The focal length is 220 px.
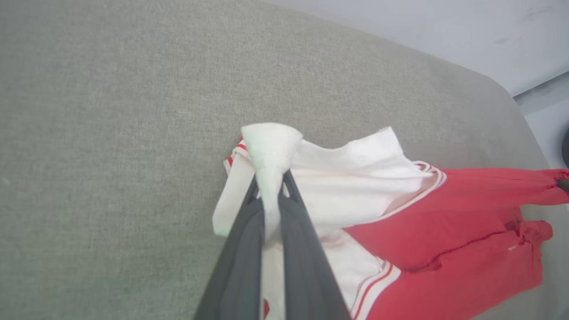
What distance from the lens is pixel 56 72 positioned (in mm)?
173

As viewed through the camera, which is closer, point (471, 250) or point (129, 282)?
point (129, 282)

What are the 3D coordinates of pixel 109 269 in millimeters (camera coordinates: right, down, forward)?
(-114, 77, 137)

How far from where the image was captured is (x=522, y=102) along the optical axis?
953 millimetres

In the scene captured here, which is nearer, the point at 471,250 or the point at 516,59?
the point at 471,250

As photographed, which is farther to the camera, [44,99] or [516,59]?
[516,59]

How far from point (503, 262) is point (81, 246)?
0.440 m

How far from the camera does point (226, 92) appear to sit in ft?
0.713

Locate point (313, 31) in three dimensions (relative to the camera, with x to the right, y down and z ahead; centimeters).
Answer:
(4.4, -17.6, 31.5)

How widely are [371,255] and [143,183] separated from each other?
0.666ft

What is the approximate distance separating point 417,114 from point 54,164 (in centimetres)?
39.6

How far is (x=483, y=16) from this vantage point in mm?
539

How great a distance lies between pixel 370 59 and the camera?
0.330 metres

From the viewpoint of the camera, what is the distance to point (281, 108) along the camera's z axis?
0.763 feet

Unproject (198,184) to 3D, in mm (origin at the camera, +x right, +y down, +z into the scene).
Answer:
(-68, 26, 175)

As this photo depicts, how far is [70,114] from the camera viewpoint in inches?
6.45

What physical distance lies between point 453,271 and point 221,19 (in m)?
0.393

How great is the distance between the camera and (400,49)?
0.384 metres

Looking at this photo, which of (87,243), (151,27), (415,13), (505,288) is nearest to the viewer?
(87,243)

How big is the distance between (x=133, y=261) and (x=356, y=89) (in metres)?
0.290

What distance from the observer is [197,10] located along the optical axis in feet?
0.847

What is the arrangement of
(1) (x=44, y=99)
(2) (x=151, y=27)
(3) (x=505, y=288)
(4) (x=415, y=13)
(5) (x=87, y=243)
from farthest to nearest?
(4) (x=415, y=13), (3) (x=505, y=288), (2) (x=151, y=27), (1) (x=44, y=99), (5) (x=87, y=243)

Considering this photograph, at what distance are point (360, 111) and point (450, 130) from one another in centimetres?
16.7
